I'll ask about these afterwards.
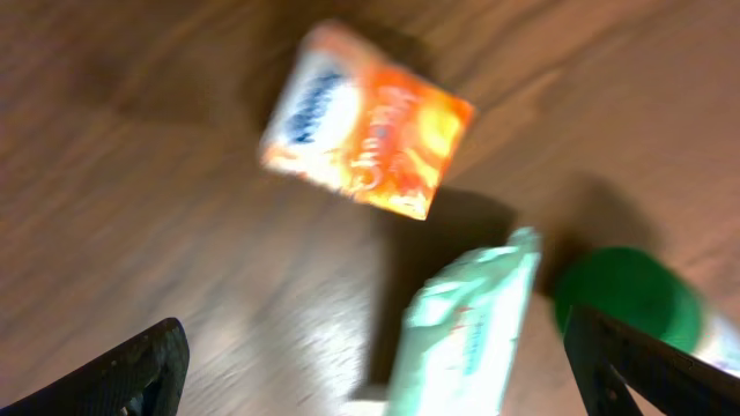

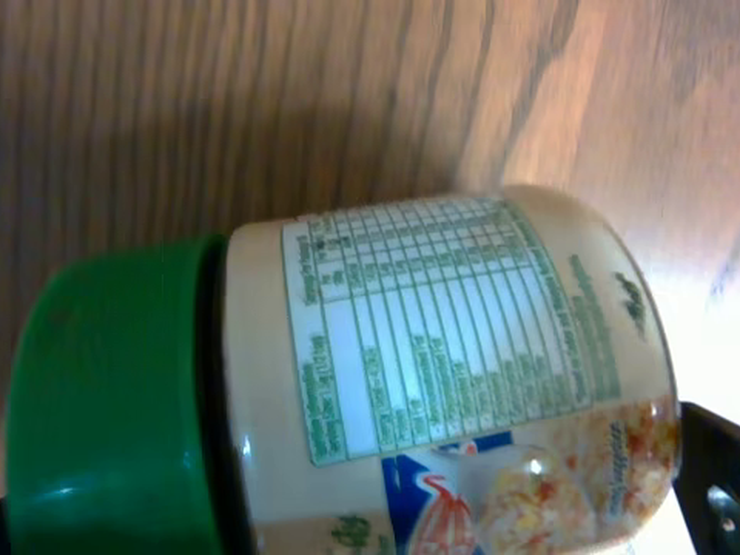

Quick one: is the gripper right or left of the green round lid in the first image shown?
left
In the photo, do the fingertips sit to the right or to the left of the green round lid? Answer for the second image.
right
